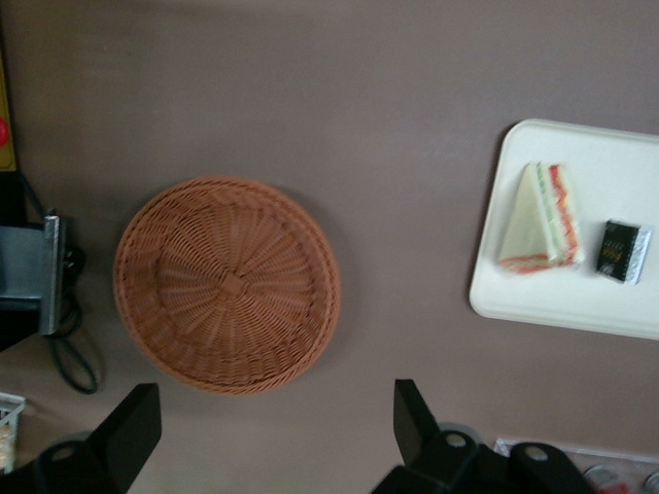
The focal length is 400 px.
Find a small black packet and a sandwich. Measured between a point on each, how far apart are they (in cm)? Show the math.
Small black packet: at (623, 251), depth ≈ 49.8 cm
Sandwich: at (541, 218), depth ≈ 52.0 cm
Difference in the image plane ≈ 10.2 cm
Depth difference = 52.0 − 49.8 = 2.2 cm
Total distance = √(difference in the image plane² + depth difference²) = √(10.2² + 2.2²) = 10.4 cm
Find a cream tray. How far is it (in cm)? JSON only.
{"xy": [608, 165], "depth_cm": 51.5}
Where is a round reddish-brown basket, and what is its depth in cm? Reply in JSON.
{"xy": [227, 283], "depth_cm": 55.2}
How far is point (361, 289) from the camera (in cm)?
56.2
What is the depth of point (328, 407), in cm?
60.5
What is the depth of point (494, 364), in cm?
58.3
